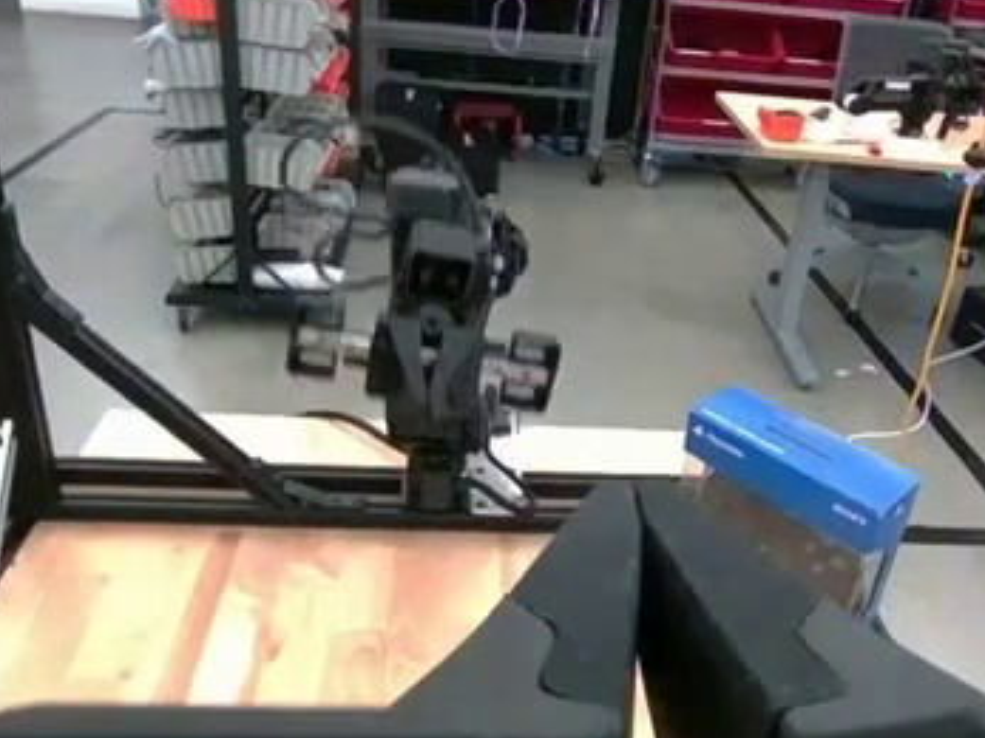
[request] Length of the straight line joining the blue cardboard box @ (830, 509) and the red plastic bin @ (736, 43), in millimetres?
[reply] ~4037 millimetres
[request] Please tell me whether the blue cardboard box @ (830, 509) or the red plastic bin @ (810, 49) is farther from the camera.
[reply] the red plastic bin
